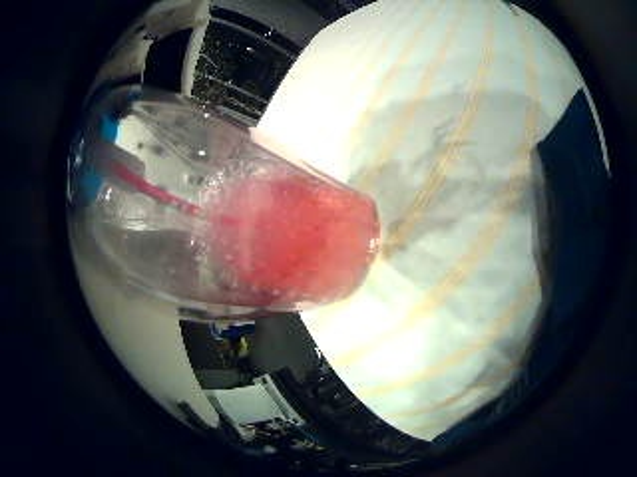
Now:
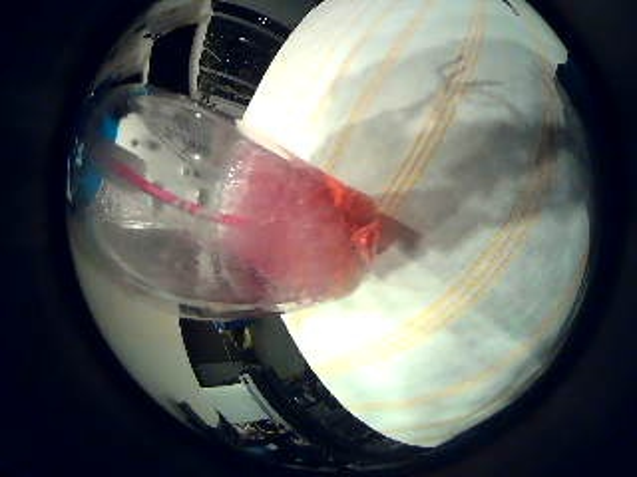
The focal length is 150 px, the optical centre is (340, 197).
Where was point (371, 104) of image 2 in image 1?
[383, 150]
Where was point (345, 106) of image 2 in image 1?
[362, 147]
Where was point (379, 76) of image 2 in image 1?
[390, 125]
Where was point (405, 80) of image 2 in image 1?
[410, 133]
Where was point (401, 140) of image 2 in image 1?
[404, 183]
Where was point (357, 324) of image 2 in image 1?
[371, 314]
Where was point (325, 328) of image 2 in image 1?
[344, 321]
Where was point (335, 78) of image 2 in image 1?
[351, 116]
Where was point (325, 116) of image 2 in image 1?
[344, 151]
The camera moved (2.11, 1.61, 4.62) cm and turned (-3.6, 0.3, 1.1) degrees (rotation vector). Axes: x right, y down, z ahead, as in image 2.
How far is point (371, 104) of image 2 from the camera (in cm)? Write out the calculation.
Same point in image 1: (383, 150)
Lens distortion: too large to triangulate
Estimated depth ≈ 12.0 cm
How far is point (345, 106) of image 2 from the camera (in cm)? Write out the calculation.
Same point in image 1: (362, 147)
Lens distortion: too large to triangulate
Estimated depth ≈ 14.5 cm
